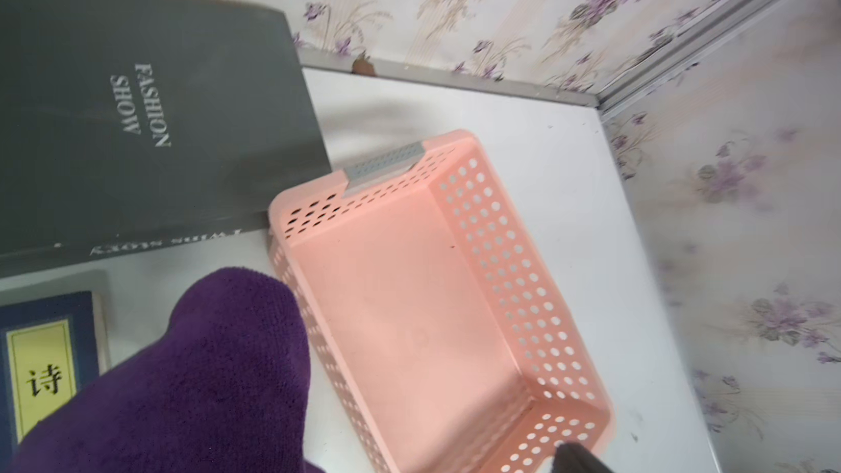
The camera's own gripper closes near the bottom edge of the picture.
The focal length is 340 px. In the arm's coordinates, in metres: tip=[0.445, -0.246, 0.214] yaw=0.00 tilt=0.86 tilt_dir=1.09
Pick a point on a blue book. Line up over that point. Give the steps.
Blue book: pixel (0, 364)
Going straight down, the gripper lands at: (267, 401)
Error right in the image ≈ -0.154 m
Error up in the image ≈ 0.026 m
Image right, in the arm's axes = (cos(yaw), sin(yaw)) = (cos(0.00), sin(0.00)) = (1.000, 0.000)
Image up, in the arm's axes = (-sin(yaw), cos(yaw)) = (0.000, 1.000)
Move = error right · image right + error up · image up = -0.154 · (1.000, 0.000) + 0.026 · (0.000, 1.000) = (-0.154, 0.026) m
Goal = tip + move = (0.445, -0.246) + (-0.154, 0.026) = (0.291, -0.220) m
Length of the move = √((-0.154)² + 0.026²) = 0.156 m
Lined up already (within 0.02 m)? 0.156 ≥ 0.02, so no
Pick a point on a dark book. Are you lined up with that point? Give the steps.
Dark book: pixel (112, 126)
Going straight down, the gripper lands at: (267, 401)
Error right in the image ≈ -0.120 m
Error up in the image ≈ 0.170 m
Image right, in the arm's axes = (cos(yaw), sin(yaw)) = (cos(0.00), sin(0.00)) = (1.000, 0.000)
Image up, in the arm's axes = (-sin(yaw), cos(yaw)) = (0.000, 1.000)
Move = error right · image right + error up · image up = -0.120 · (1.000, 0.000) + 0.170 · (0.000, 1.000) = (-0.120, 0.170) m
Goal = tip + move = (0.445, -0.246) + (-0.120, 0.170) = (0.325, -0.076) m
Length of the move = √((-0.120)² + 0.170²) = 0.208 m
Lined up (within 0.02 m)? 0.208 ≥ 0.02, so no
